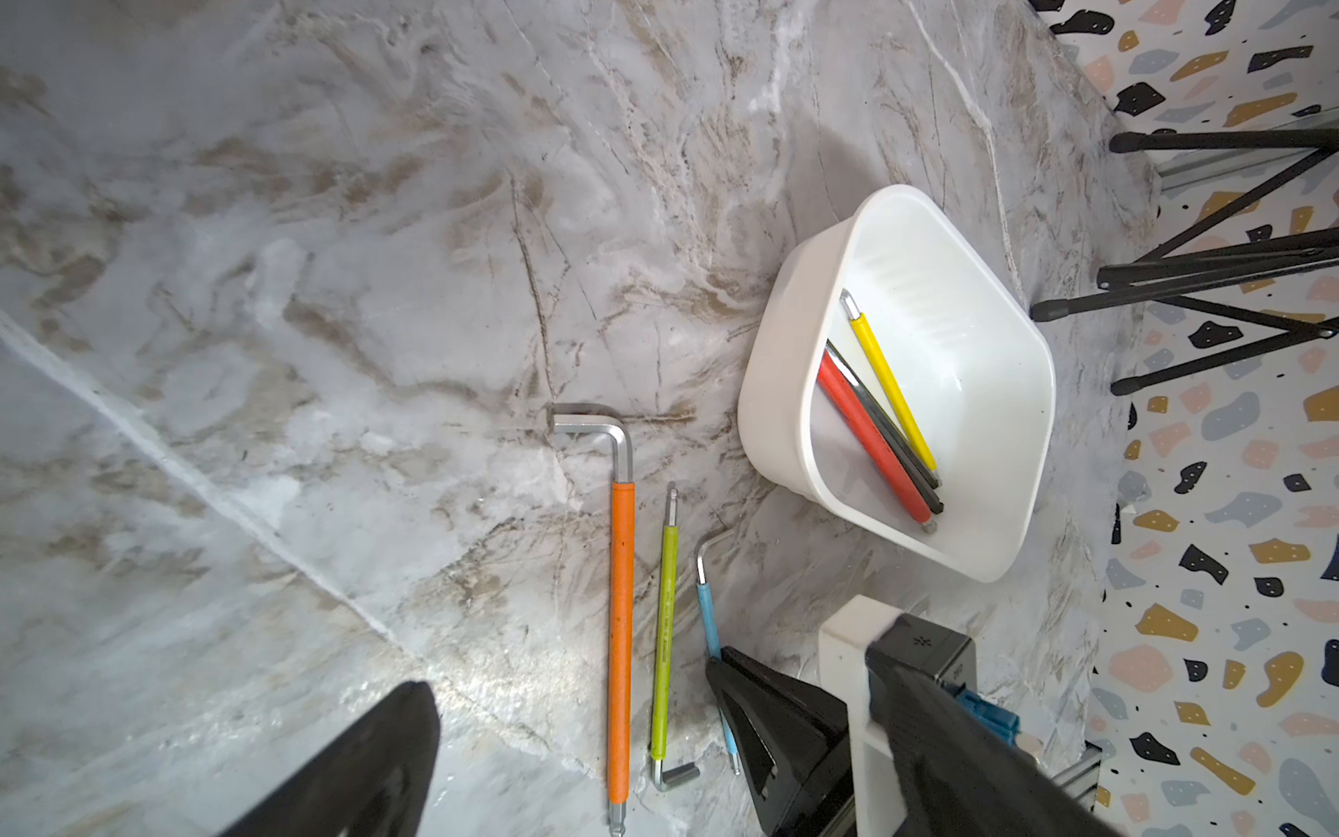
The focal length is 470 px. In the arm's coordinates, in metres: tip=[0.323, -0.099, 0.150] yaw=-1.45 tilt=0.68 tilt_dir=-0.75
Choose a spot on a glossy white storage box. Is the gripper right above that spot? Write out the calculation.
Glossy white storage box: pixel (782, 375)
Where the gripper would land: (504, 542)
Offset right in the picture ≈ 0.120 m
Offset up in the picture ≈ 0.071 m
Picture right, in the arm's axes = (cos(yaw), sin(yaw)) = (cos(-1.45), sin(-1.45)) = (0.121, -0.993)
Picture up, in the arm's axes = (-sin(yaw), cos(yaw)) = (0.993, 0.121)
Move = offset right × picture right + offset up × picture up = 0.120 × (0.121, -0.993) + 0.071 × (0.993, 0.121) = (0.085, -0.111) m
Target = tip + move = (0.323, -0.099) + (0.085, -0.111) = (0.408, -0.210) m
Distance to move = √(0.085² + (-0.111)²) = 0.140 m
Lined up (within 0.02 m)? 0.140 ≥ 0.02, so no
